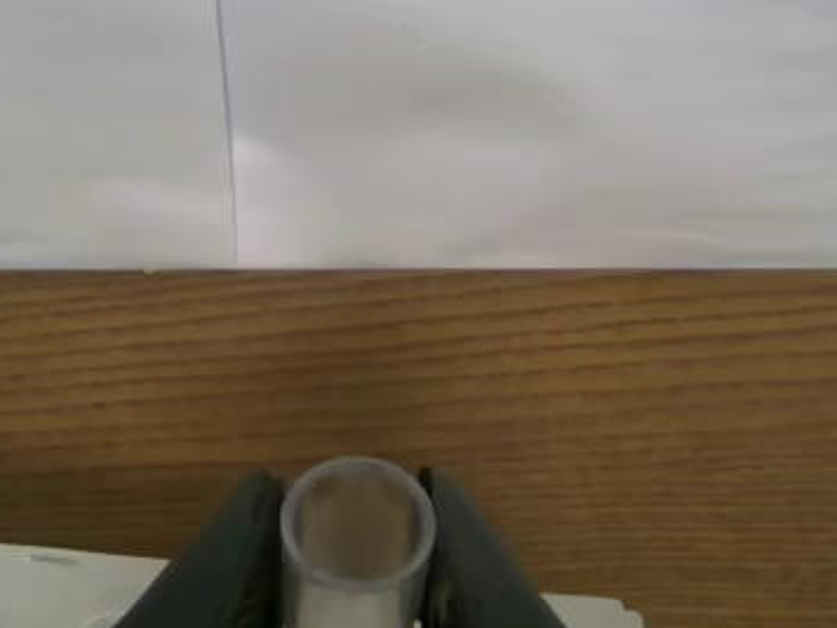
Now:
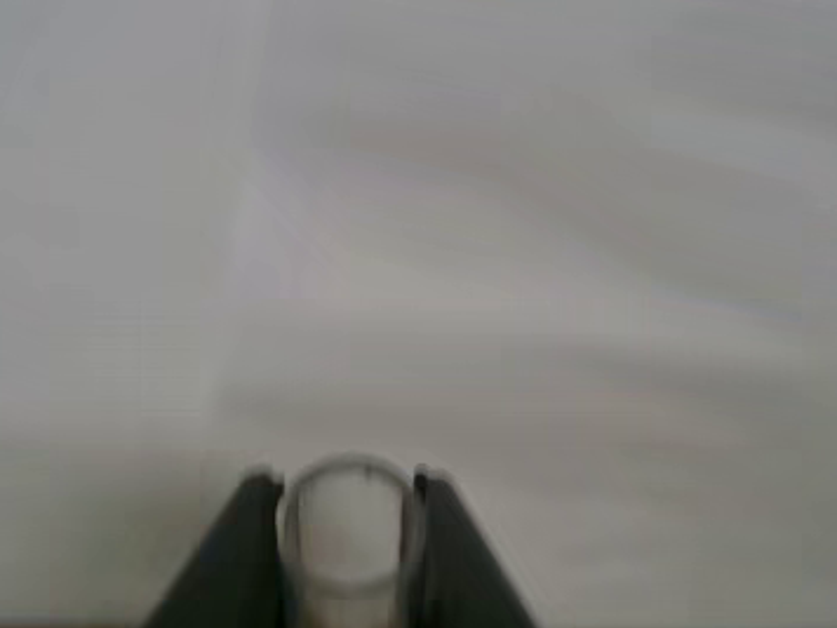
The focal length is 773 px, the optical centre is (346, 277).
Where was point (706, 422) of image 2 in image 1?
out of view
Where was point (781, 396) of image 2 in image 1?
out of view
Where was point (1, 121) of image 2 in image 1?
out of view
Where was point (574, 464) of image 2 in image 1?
out of view
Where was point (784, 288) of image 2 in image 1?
out of view
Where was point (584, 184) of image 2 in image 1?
out of view
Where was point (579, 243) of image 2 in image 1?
out of view
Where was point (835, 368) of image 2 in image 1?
out of view
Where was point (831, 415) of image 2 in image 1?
out of view
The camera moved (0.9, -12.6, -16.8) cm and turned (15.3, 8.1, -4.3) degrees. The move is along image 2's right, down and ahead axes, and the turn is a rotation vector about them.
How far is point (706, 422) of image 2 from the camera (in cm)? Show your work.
Same point in image 1: out of view, so can't triangulate
Estimated depth ≈ 40.6 cm
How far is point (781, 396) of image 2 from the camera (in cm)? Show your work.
Same point in image 1: out of view, so can't triangulate
Estimated depth ≈ 40.0 cm
